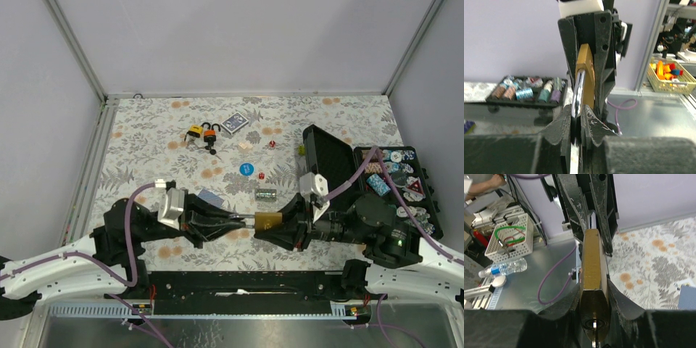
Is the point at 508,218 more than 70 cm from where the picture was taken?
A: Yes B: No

A

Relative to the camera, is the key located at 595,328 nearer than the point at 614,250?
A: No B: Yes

B

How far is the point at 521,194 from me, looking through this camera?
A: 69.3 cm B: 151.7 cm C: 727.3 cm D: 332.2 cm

A

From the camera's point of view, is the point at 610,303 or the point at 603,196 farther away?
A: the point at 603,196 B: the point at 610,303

A

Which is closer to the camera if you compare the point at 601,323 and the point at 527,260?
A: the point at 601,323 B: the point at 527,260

A

